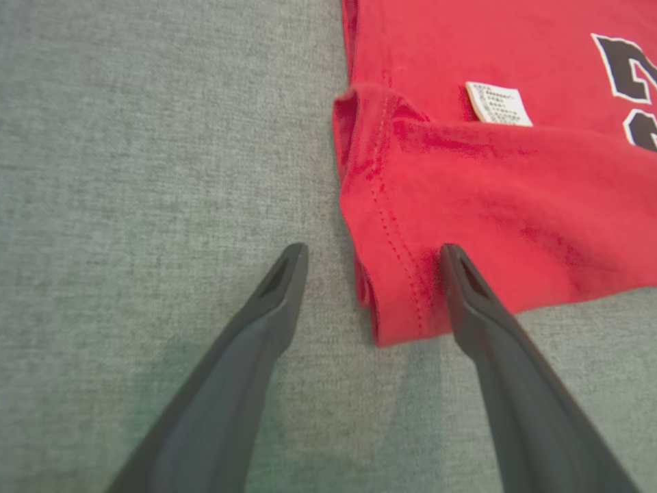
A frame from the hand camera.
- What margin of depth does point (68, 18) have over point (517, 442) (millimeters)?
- 47 millimetres
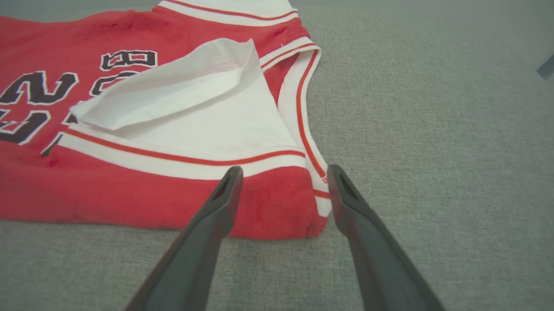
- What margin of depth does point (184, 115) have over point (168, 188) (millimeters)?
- 32 millimetres
